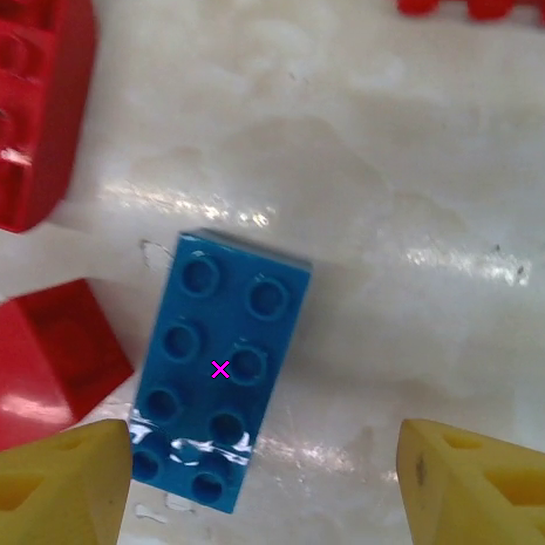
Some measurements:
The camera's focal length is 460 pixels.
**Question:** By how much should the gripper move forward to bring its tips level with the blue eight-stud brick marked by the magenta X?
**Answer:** roughly 0.020 meters

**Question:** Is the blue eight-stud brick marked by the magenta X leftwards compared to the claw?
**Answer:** yes

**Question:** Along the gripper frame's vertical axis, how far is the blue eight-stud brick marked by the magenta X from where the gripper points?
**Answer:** up by 0.003 meters

